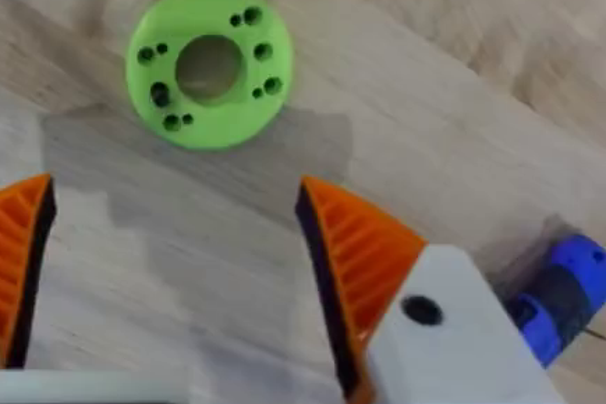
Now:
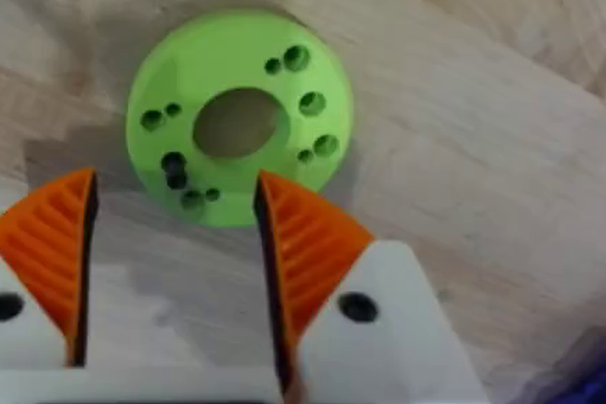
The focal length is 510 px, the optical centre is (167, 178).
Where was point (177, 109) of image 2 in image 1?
[165, 48]
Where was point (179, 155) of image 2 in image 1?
[163, 84]
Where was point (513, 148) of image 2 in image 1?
[417, 109]
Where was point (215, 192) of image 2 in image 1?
[189, 118]
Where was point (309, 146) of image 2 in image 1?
[261, 86]
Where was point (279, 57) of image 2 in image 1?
[240, 14]
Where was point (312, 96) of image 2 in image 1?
[263, 47]
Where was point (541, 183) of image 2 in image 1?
[440, 140]
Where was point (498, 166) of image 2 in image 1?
[406, 123]
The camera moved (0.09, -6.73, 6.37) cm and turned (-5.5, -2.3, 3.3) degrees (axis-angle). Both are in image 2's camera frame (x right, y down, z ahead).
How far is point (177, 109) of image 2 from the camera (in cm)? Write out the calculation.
In image 1: (165, 48)
Lens distortion: small
Corrected for the turn = (165, 48) rotated by (5.5, 2.3, -3.3) degrees = (177, -6)
Parallax in y = -6 - 109 = -115 px
Pixels from centre = -6 - 178 = -184 px
Depth = (focal length × move down - pixels from centre × move ahead) / parallax = (510 × (-6.73) - (-184) × 6.37) / (-115) = (-3432.3 - (-1172.08)) / (-115) = -2260.22 / (-115) = 19.7 cm
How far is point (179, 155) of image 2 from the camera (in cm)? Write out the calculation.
In image 1: (163, 84)
Lens distortion: small
Corrected for the turn = (163, 84) rotated by (5.5, 2.3, -3.3) degrees = (177, 32)
Parallax in y = 32 - 155 = -123 px
Pixels from centre = 32 - 178 = -146 px
Depth = (focal length × move down - pixels from centre × move ahead) / parallax = (510 × (-6.73) - (-146) × 6.37) / (-123) = (-3432.3 - (-930.02)) / (-123) = -2502.28 / (-123) = 20.3 cm
